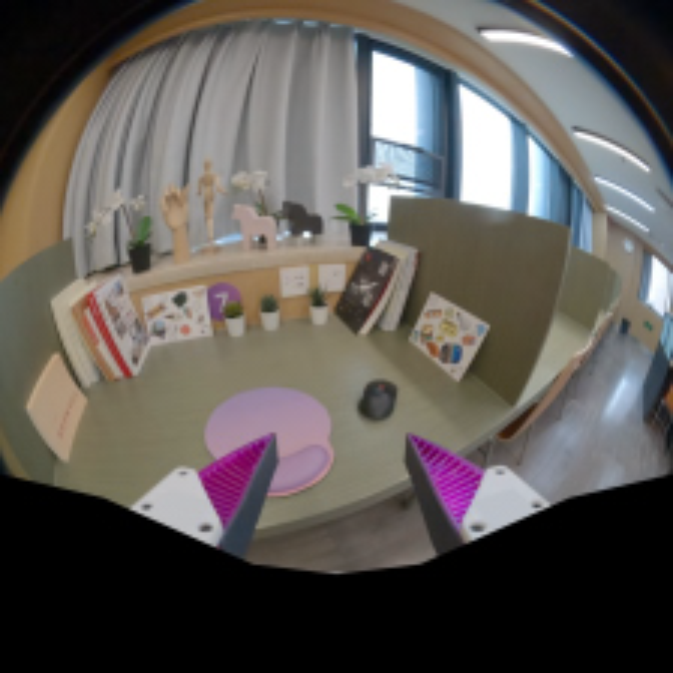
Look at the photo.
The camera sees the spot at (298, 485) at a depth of 33.0cm.
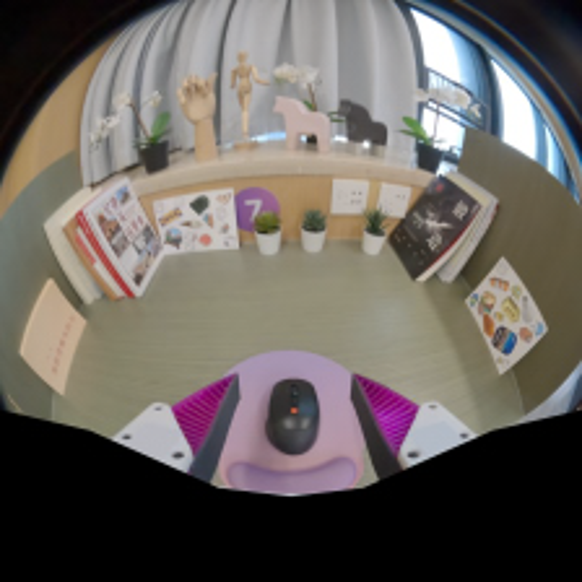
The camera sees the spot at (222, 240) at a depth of 53.6cm.
